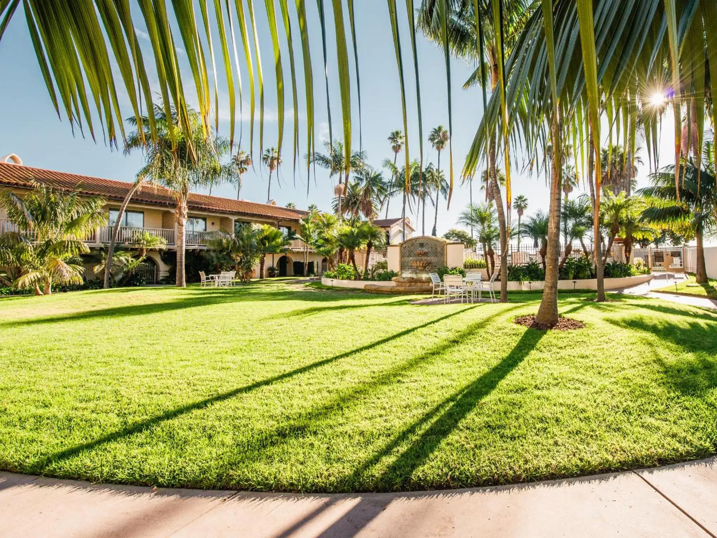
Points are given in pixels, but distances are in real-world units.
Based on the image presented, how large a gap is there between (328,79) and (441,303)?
11631mm

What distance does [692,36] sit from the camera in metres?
1.49

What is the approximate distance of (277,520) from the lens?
2.35 meters

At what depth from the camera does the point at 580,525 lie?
7.25ft

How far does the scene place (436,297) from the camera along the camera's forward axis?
564 inches

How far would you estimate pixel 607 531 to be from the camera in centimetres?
214

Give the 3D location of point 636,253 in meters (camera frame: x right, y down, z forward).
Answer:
(28.83, -1.61, 37.44)

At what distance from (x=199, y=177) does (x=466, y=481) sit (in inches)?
778

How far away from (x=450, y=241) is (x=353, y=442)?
17.7m

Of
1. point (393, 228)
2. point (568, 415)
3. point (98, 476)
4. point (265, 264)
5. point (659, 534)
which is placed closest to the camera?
point (659, 534)

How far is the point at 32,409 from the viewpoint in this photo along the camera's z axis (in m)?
3.91

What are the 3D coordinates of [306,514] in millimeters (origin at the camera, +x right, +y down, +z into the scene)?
(-331, 1572, 2390)

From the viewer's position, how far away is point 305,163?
106 cm

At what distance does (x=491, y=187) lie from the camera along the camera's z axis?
1502 cm

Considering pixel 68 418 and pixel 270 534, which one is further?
pixel 68 418

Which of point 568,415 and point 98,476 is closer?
point 98,476

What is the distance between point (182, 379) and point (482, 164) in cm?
444

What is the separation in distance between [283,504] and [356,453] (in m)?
0.71

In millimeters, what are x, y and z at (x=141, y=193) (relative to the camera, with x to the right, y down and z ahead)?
(-13635, -4769, 23951)

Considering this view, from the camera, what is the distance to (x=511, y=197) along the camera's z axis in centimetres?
139

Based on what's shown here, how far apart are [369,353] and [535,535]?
12.3 ft

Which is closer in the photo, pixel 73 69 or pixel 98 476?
pixel 73 69

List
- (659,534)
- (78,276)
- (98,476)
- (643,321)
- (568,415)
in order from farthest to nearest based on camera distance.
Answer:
(78,276) > (643,321) > (568,415) > (98,476) > (659,534)
